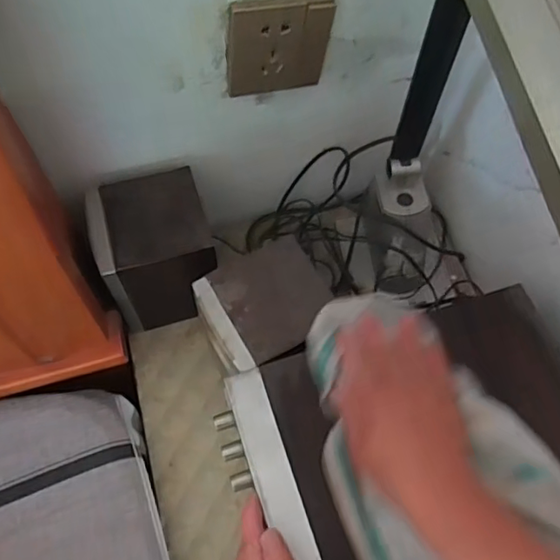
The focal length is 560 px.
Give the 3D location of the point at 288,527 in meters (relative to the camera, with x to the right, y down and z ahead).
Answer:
(0.006, 0.177, 0.401)

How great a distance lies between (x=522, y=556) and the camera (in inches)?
12.24

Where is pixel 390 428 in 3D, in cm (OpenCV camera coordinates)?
(7.4, 9.9, 37.2)

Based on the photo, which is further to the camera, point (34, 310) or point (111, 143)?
point (111, 143)

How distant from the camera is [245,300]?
1.604 ft

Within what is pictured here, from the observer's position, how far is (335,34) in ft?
1.590

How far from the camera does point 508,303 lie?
0.471m

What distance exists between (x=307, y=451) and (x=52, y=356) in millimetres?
254

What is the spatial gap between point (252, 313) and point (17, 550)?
28.7 centimetres

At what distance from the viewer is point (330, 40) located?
492 millimetres

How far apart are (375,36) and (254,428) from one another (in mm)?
353

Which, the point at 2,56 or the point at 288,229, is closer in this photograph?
the point at 2,56

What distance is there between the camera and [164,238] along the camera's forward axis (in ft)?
1.670

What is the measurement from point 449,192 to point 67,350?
458 millimetres

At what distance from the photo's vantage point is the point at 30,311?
0.447m

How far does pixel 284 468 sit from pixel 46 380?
0.258 m

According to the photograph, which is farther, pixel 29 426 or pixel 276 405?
pixel 29 426

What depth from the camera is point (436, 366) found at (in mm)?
427

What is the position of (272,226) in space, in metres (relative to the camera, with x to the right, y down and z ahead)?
(-0.009, -0.063, 0.657)

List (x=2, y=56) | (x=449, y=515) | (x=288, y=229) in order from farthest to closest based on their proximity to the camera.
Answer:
(x=288, y=229)
(x=2, y=56)
(x=449, y=515)

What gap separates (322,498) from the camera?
40.8 cm

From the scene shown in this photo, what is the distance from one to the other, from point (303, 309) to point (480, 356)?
151mm

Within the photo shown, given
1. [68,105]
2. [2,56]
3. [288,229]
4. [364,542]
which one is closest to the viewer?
[364,542]
